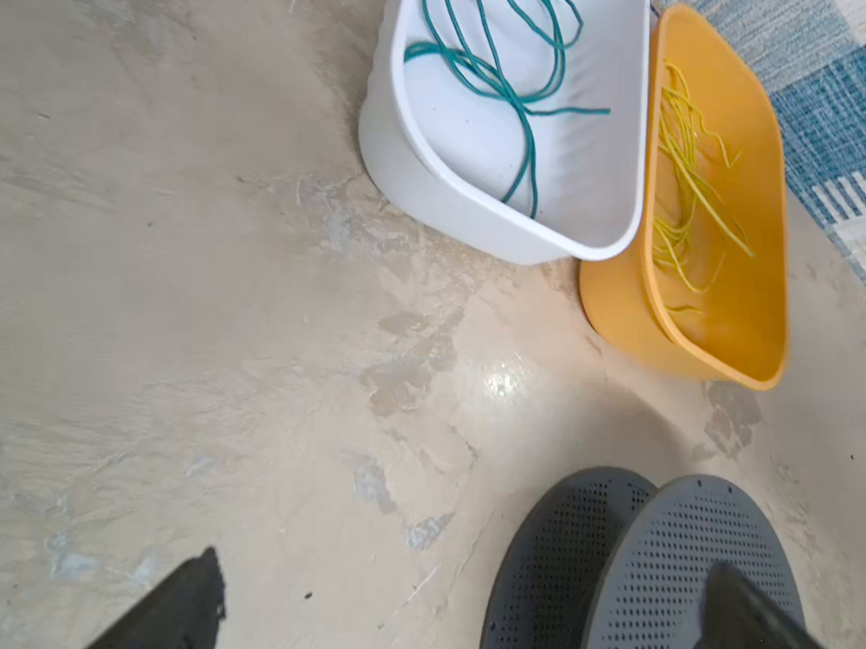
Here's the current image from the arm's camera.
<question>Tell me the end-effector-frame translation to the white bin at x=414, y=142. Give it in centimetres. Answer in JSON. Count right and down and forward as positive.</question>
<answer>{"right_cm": -1.6, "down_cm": -4.4, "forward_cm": 15.8}</answer>
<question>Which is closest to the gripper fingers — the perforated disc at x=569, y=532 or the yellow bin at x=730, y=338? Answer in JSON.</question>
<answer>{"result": "perforated disc"}</answer>
